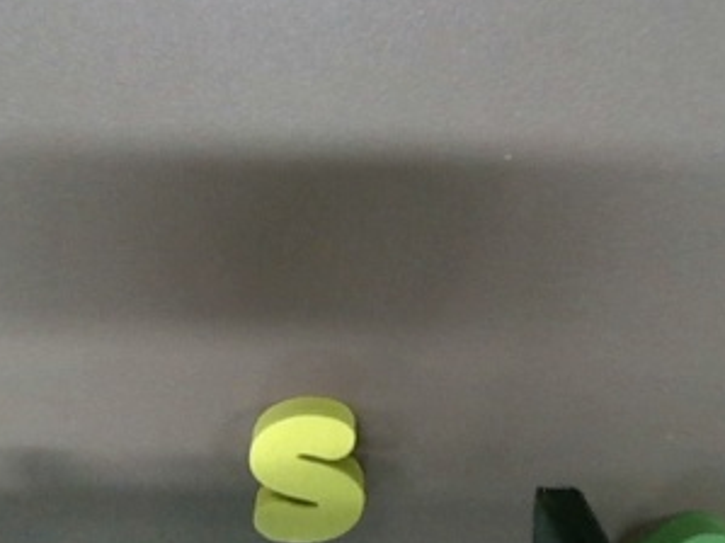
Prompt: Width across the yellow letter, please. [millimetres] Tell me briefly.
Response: I'd say 19 millimeters.

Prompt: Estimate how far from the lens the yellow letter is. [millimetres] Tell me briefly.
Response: About 165 millimeters.

